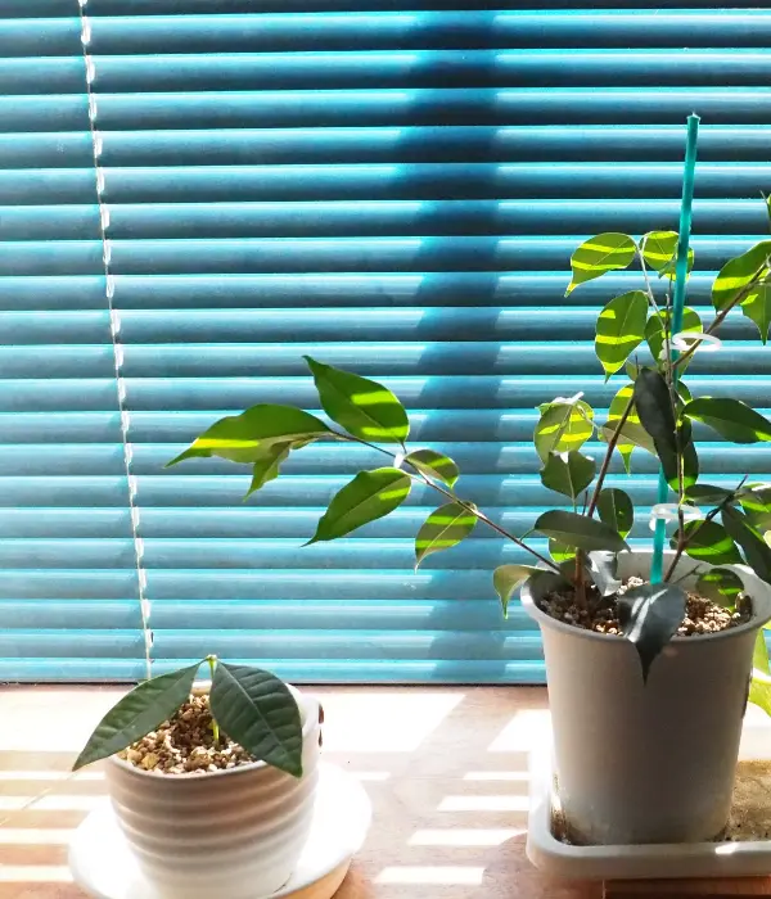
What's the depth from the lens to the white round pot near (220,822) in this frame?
25.1 inches.
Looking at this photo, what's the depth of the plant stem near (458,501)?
26.5 inches.
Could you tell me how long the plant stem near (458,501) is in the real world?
4.9 inches.
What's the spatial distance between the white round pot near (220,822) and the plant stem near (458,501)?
7.1 inches.
